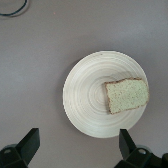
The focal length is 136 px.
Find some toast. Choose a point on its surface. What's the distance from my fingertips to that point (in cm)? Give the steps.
Where the fingertips would meet: pixel (79, 136), depth: about 16.4 cm
Toast: pixel (127, 95), depth: about 47.4 cm
Ahead = object depth - fingertip depth = 47.4 - 16.4 = 31.0 cm
Right of the fingertips: about 14.9 cm
Down from the fingertips: about -2.8 cm
Straight-line distance = sqrt(ahead^2 + right^2 + down^2) = sqrt(31.0^2 + 14.9^2 + (-2.8)^2) = 34.5 cm
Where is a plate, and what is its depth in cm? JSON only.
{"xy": [83, 94], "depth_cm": 46.8}
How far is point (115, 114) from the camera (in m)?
0.503
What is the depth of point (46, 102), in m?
0.468
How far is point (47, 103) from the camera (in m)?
0.469
